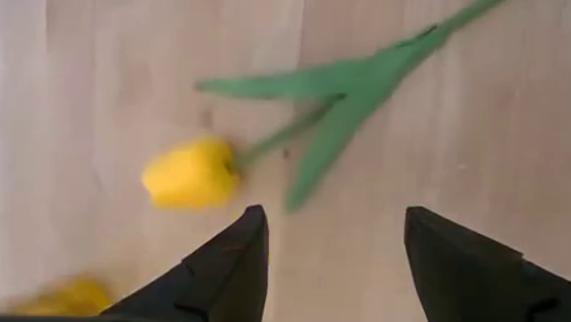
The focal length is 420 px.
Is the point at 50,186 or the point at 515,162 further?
the point at 50,186

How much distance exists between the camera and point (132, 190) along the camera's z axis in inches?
10.26

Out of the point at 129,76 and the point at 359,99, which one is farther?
the point at 129,76

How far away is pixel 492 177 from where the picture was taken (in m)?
0.166

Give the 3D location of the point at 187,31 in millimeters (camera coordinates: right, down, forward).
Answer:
(-53, -70, 227)

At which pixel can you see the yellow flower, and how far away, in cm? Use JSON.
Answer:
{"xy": [191, 172], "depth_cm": 21.1}

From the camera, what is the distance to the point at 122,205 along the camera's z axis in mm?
266

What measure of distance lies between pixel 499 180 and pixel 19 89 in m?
0.314

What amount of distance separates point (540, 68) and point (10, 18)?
0.331 m

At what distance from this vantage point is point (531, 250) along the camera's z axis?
0.532 feet

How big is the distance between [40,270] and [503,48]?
337mm

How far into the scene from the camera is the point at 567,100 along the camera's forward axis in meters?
0.151

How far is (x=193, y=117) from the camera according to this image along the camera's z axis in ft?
0.760

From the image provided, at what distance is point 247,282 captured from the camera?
0.273 ft

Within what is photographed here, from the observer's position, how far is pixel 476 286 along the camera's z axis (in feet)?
0.230

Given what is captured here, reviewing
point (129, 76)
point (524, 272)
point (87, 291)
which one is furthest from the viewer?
point (87, 291)

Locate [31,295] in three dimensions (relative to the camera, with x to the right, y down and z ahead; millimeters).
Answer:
(-197, 105, 325)
